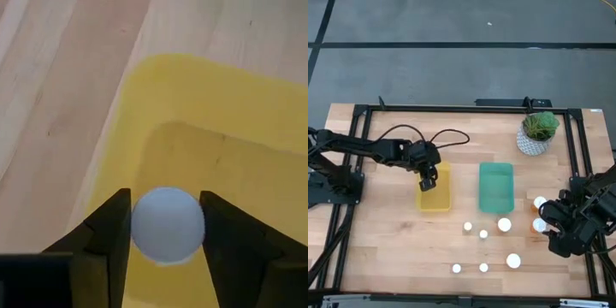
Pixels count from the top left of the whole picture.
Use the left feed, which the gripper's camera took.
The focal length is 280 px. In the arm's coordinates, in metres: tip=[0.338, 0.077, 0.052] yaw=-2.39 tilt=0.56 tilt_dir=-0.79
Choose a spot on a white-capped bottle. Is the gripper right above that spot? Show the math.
White-capped bottle: pixel (166, 224)
Where the gripper would land: (169, 205)
Gap right in the picture ≈ -0.003 m
Gap up in the picture ≈ -0.007 m
Picture right, in the arm's axes = (cos(yaw), sin(yaw)) = (cos(-2.39), sin(-2.39)) = (-0.731, -0.683)
Picture up, in the arm's axes = (-sin(yaw), cos(yaw)) = (0.683, -0.731)
Move = gap right * picture right + gap up * picture up = -0.003 * (-0.731, -0.683) + (-0.007) * (0.683, -0.731) = (-0.003, 0.007) m
Goal = tip + move = (0.338, 0.077) + (-0.003, 0.007) = (0.335, 0.084) m
Distance to move = sqrt((-0.003)^2 + 0.007^2) = 0.008 m
Lined up (within 0.02 m)? 0.008 < 0.02, so yes
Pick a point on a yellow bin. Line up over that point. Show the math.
Yellow bin: pixel (269, 102)
Where the gripper would land: (169, 205)
Gap right in the picture ≈ 0.070 m
Gap up in the picture ≈ 0.066 m
Picture right, in the arm's axes = (cos(yaw), sin(yaw)) = (cos(-2.39), sin(-2.39)) = (-0.731, -0.683)
Picture up, in the arm's axes = (-sin(yaw), cos(yaw)) = (0.683, -0.731)
Move = gap right * picture right + gap up * picture up = 0.070 * (-0.731, -0.683) + 0.066 * (0.683, -0.731) = (-0.006, -0.096) m
Goal = tip + move = (0.338, 0.077) + (-0.006, -0.096) = (0.332, -0.019) m
Distance to move = sqrt((-0.006)^2 + (-0.096)^2) = 0.096 m
Lined up before moving (within 0.02 m)? 0.096 >= 0.02, so no
